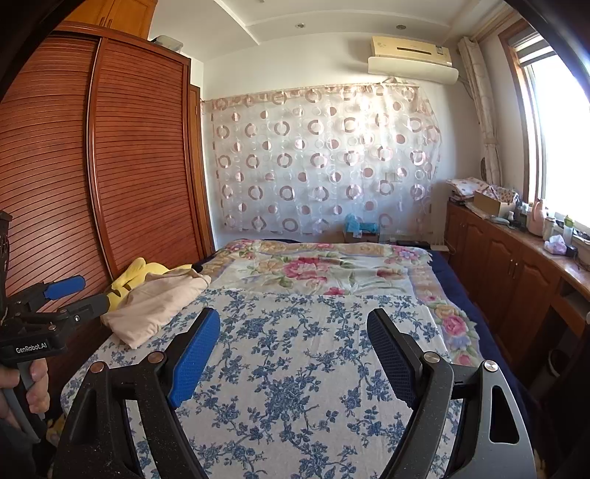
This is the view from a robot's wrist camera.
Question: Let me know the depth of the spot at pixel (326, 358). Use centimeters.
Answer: 31.1

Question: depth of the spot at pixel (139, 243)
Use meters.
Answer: 0.834

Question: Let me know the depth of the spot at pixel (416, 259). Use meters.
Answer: 1.212

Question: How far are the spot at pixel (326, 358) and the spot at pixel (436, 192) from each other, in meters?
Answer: 2.110

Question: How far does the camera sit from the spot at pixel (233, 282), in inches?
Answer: 40.6

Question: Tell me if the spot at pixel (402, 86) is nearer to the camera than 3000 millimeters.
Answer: Yes

